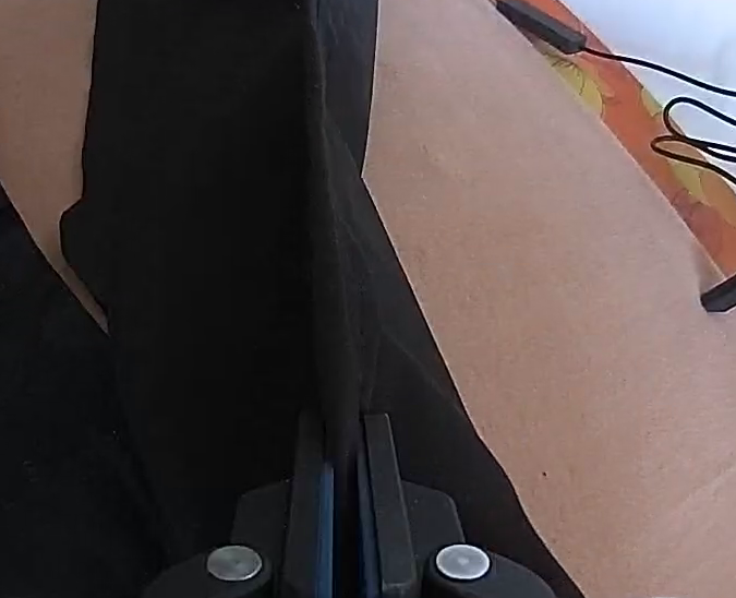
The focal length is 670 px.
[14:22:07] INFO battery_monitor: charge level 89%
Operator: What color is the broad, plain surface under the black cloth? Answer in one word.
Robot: Beige
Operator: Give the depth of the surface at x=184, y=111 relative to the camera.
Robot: 25.1 cm.
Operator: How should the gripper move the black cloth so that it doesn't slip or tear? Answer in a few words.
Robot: Grip firmly and lift slowly
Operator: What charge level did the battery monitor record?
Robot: The battery monitor recorded a charge level of 89%.
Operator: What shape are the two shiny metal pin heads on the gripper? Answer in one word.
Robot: Round
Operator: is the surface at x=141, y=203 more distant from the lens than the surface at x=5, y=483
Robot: Yep.
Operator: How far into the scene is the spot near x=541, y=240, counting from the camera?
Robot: 29.8 cm.
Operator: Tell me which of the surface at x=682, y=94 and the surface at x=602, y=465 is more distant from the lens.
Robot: The surface at x=682, y=94.
